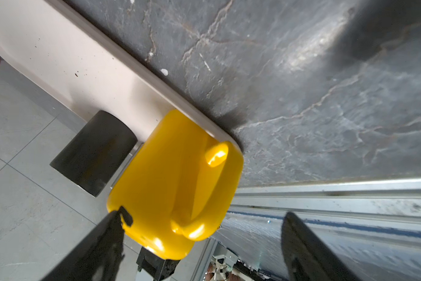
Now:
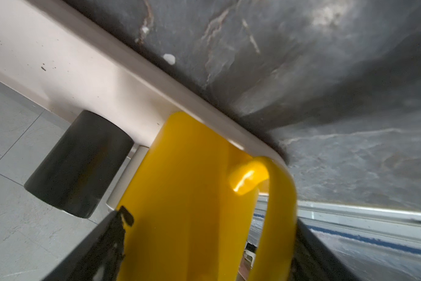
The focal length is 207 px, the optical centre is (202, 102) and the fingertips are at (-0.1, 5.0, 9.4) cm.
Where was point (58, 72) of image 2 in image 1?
[88, 78]
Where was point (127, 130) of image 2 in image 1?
[132, 127]
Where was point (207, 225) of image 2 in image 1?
[190, 179]
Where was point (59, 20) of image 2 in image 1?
[103, 45]
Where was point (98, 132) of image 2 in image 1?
[108, 128]
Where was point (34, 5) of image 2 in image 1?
[87, 34]
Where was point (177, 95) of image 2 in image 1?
[171, 96]
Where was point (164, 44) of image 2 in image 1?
[162, 62]
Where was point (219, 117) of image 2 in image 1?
[197, 112]
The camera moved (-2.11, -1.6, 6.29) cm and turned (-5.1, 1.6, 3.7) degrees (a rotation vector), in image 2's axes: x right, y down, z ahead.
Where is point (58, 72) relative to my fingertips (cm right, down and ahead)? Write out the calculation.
In image 1: (88, 78)
Lens distortion: small
With the camera's turn undone = (88, 78) rotated by (5.1, -1.6, -3.7) degrees = (77, 66)
Disparity in x = 77 - 58 = 19 px
Pixels from centre = 77 - 202 = -125 px
Depth = (focal length * move right - pixels from centre * move ahead) / disparity = (207 * (-2.11) - (-125) * 6.29) / 19 = (-436.77 - (-786.25)) / 19 = 349.48 / 19 = 18.4 cm
Right of the camera ~ -12.7 cm
Down from the camera ~ -2.5 cm
From the fingertips = (right, down, depth) - fingertips = (-12.7, -2.5, 18.4) - (-0.1, 5.0, 9.4) = (-12.6, -7.5, 9.0) cm
Between the fingers? no
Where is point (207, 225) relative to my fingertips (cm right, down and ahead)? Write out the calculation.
In image 1: (190, 179)
Lens distortion: small
With the camera's turn undone = (190, 179) rotated by (5.1, -1.6, -3.7) degrees = (189, 160)
Disparity in y = 160 - 225 = -65 px
Pixels from centre = 160 - 102 = 58 px
Depth = (focal length * move down - pixels from centre * move ahead) / disparity = (207 * (-1.6) - 58 * 6.29) / (-65) = (-331.2 - 364.82) / (-65) = -696.02 / (-65) = 10.7 cm
Right of the camera ~ 0.3 cm
Down from the camera ~ 6.0 cm
From the fingertips = (right, down, depth) - fingertips = (0.3, 6.0, 10.7) - (-0.1, 5.0, 9.4) = (0.4, 1.0, 1.3) cm
Between the fingers? maybe
